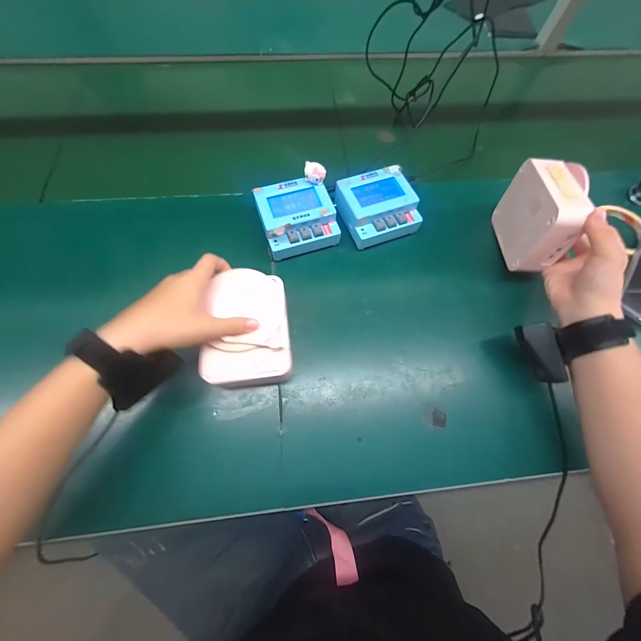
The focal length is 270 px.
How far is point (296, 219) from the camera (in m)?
0.371
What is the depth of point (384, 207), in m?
0.383
